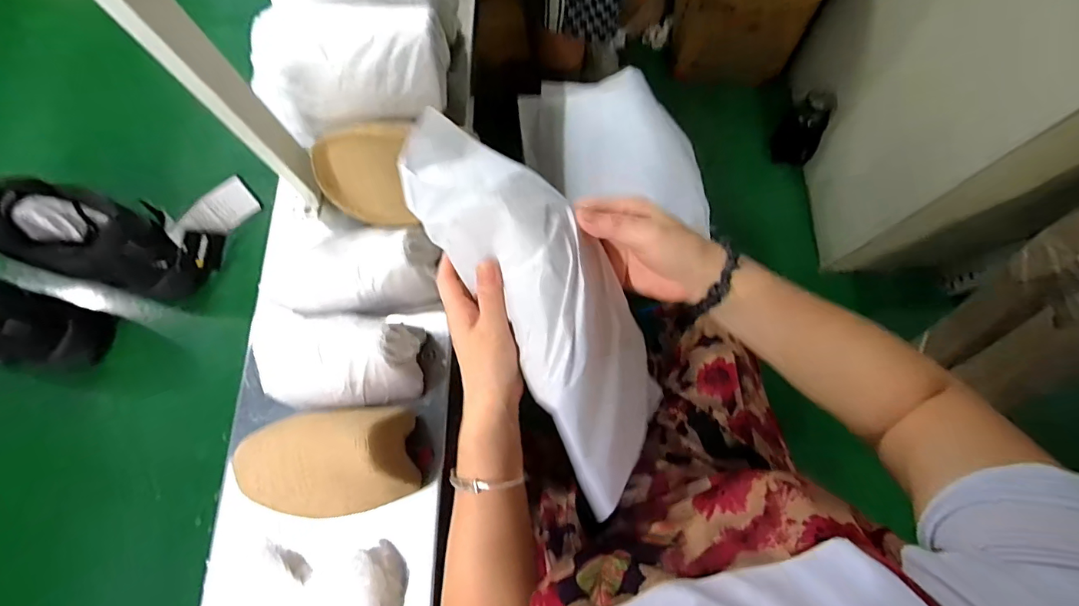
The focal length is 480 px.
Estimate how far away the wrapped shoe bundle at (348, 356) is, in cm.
49.1
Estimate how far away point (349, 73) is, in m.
0.498
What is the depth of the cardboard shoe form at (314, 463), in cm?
46.5
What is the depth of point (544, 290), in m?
0.341
